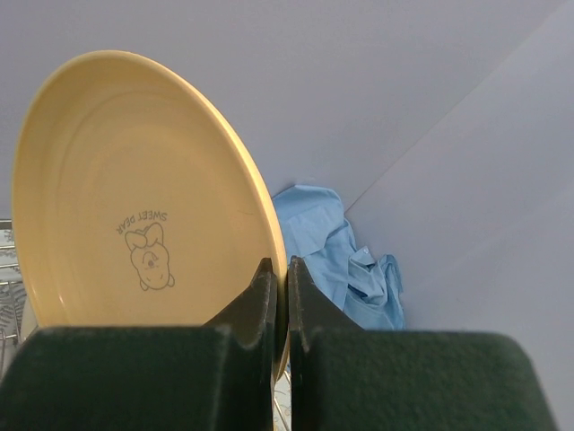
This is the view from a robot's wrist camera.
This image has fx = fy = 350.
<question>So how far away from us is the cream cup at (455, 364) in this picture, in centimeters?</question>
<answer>I can't find the cream cup in this picture.</answer>
<question>Give the 3D distance separating the plate at (135, 198) and point (106, 241). I need it in centimeters.</question>
<answer>That's roughly 3.8 centimeters.</answer>
